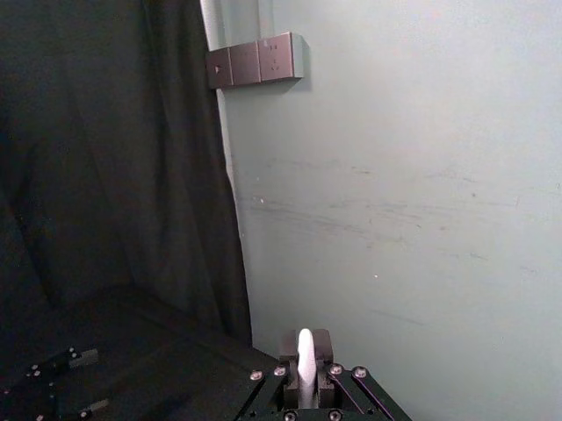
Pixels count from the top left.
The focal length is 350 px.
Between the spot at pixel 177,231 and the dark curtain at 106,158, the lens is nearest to the dark curtain at 106,158.
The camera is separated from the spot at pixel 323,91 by 0.734 m.
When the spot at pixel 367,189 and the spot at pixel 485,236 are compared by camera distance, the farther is the spot at pixel 367,189.
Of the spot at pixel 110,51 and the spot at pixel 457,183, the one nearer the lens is the spot at pixel 457,183.
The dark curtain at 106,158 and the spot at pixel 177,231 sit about 0.261 m from each other.
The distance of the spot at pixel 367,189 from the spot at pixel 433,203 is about 0.135 m.
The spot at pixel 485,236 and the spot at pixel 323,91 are 0.425 m apart.
